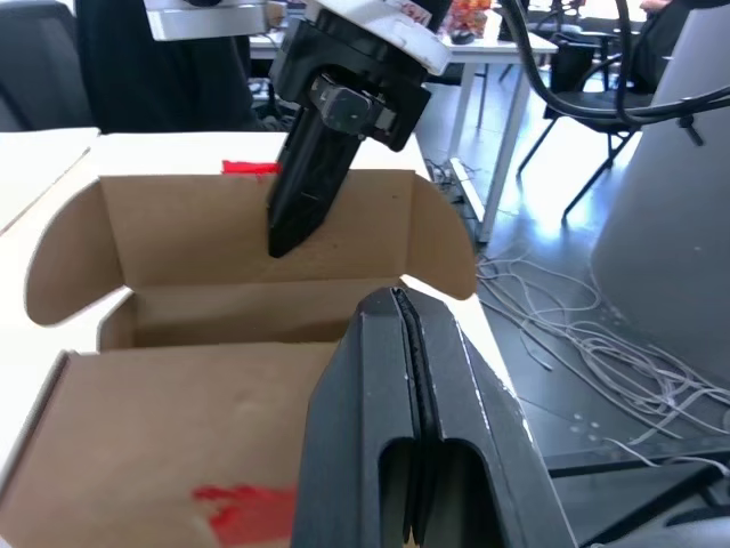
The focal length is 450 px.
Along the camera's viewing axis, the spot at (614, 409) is 103 cm out.
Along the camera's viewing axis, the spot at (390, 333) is 7 cm out.
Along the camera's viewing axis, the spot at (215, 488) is 14 cm out.
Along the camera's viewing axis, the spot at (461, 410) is 6 cm out.
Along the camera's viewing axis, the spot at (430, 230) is 22 cm out.
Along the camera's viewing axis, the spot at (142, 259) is 22 cm out.
